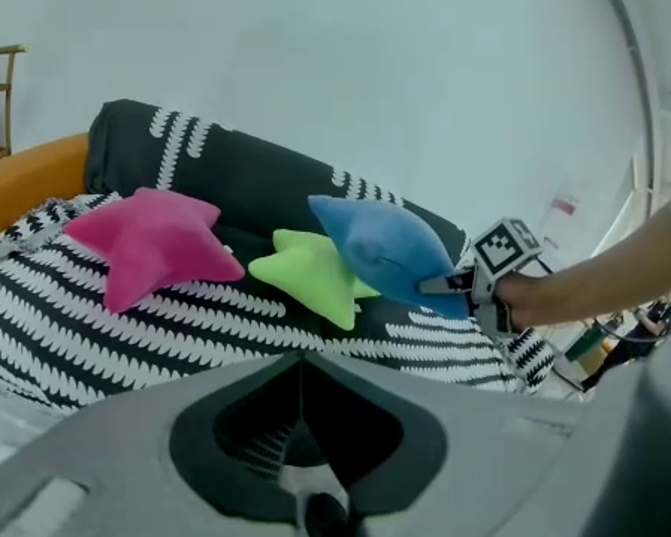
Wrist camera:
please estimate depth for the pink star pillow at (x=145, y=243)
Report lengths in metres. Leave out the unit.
0.294
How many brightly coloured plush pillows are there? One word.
Three
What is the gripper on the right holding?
A blue plush pillow
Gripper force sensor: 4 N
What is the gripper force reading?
4 N
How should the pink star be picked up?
Pinch one of its soft points gently and lift it slowly.
